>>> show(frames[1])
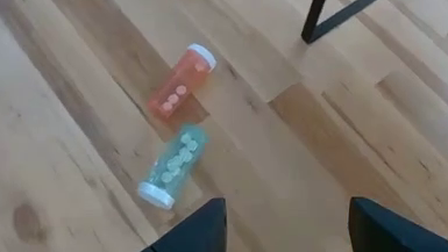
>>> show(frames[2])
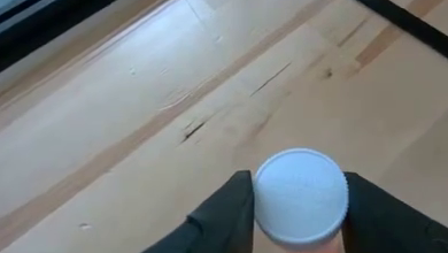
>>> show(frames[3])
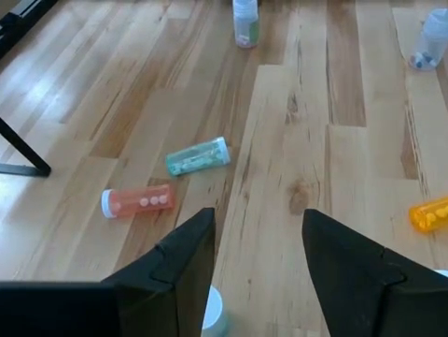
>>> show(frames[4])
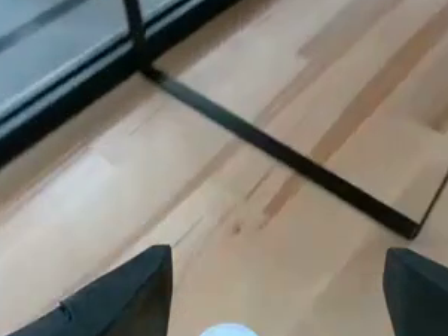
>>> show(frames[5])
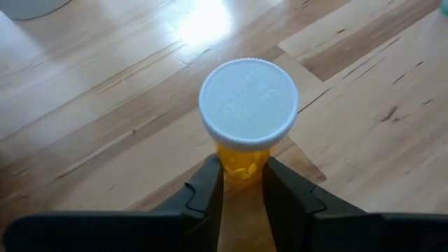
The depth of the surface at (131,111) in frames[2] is 0.192 m.
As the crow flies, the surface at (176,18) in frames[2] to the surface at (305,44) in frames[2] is 0.077 m.
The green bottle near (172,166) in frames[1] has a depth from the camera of 0.278 m.
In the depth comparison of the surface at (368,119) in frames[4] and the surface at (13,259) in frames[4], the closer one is the surface at (13,259) in frames[4].
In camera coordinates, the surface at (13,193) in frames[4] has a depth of 0.266 m.
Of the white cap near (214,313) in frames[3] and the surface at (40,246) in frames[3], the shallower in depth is the white cap near (214,313) in frames[3].
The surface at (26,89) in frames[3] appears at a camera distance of 0.429 m.
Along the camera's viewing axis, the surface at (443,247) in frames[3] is 0.238 m out.
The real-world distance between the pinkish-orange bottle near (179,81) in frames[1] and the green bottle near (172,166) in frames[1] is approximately 0.076 m.
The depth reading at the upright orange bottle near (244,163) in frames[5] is 0.090 m.
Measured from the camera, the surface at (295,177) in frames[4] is 0.265 m away.
